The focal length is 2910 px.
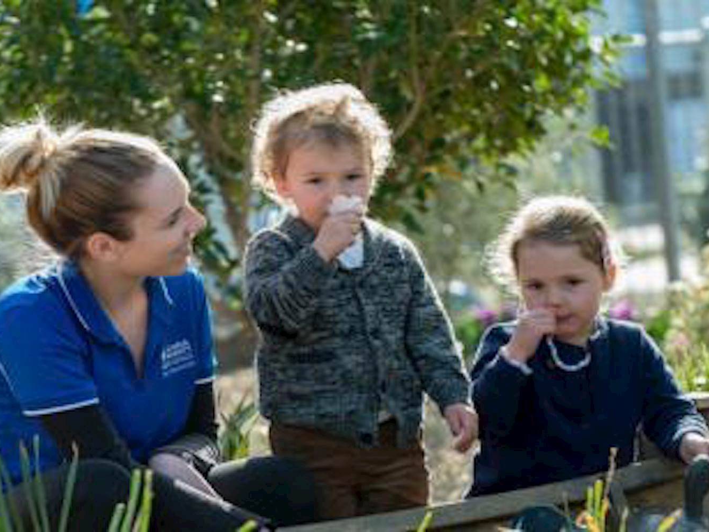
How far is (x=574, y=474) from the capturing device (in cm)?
588

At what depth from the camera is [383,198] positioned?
957cm

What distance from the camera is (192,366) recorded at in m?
5.78

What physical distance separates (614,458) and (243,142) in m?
3.72

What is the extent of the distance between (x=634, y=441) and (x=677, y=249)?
29.7 feet

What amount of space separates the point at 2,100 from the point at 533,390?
3.70 m

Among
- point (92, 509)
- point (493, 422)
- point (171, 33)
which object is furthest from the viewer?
point (171, 33)

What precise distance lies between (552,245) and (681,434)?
56 centimetres

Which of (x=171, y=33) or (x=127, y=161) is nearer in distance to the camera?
(x=127, y=161)

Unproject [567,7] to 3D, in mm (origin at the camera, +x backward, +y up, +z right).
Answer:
(-9343, 831, 683)

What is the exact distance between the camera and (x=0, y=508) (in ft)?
15.2

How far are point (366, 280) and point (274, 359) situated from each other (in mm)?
257

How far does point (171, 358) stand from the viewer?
569 cm

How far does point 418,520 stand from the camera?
503 cm

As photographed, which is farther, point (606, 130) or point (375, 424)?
point (606, 130)

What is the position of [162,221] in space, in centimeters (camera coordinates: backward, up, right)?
(-561, 9, -37)

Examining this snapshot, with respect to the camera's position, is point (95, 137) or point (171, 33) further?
point (171, 33)

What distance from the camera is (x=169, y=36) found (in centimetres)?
876

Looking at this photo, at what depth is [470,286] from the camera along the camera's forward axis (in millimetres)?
20082

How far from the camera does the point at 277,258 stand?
596 centimetres

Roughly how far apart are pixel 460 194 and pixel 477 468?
1068 centimetres

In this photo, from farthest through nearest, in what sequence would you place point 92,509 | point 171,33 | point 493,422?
1. point 171,33
2. point 493,422
3. point 92,509

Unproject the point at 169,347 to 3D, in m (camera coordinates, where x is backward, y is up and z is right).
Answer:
(-5.70, -0.16, -0.36)
